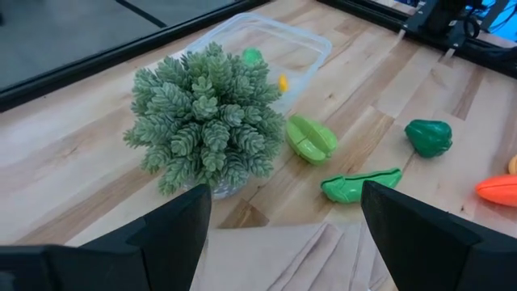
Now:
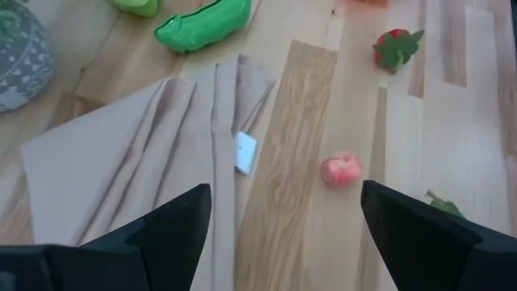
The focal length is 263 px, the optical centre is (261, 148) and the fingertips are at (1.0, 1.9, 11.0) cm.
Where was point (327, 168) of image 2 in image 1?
out of view
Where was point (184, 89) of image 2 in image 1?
[334, 235]
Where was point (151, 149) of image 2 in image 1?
[299, 276]
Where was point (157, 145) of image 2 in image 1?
[304, 275]
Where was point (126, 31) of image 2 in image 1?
[294, 168]
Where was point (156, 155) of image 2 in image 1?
[303, 281]
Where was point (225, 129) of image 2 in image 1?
[362, 283]
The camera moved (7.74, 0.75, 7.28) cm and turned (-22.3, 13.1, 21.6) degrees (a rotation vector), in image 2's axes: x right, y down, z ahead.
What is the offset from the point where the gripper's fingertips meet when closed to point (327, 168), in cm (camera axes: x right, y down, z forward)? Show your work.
Same point in image 1: out of view, so can't triangulate
Estimated depth ≈ 19.7 cm
Right of the camera = (x - centre x) · depth / focal length = (327 - 261) · 19.7 / 263 = 4.9 cm
Down from the camera = (y - centre y) · depth / focal length = (168 - 148) · 19.7 / 263 = 1.5 cm
From the fingertips = (right, down, depth) - fingertips = (4.9, 1.5, 19.7) - (1.0, 1.9, 11.0) = (3.9, -0.4, 8.7) cm
If I closed now, would that point be between the fingertips? no
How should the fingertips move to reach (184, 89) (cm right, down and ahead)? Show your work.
Same point in image 1: (334, 235)
Lens distortion: small
With the camera's turn undone = (334, 235) rotated by (22.3, -13.1, -21.6) degrees = (278, 111)
Parallax in x = 278 - 184 = 94 px
Pixels from centre = 278 - 261 = 17 px
Depth = (focal length · move right - pixels from centre · move ahead) / parallax = (263 · 7.74 - 17 · 7.28) / 94 = (2035.62 - 123.76) / 94 = 1911.86 / 94 = 20.3 cm
Right of the camera = (x - centre x) · depth / focal length = (184 - 261) · 20.3 / 263 = -5.9 cm
Down from the camera = (y - centre y) · depth / focal length = (89 - 148) · 20.3 / 263 = -4.6 cm
From the fingertips = (right, down, depth) - fingertips = (-5.9, -4.6, 20.3) - (1.0, 1.9, 11.0) = (-6.9, -6.5, 9.3) cm
If I closed now, would that point be between the fingertips? no
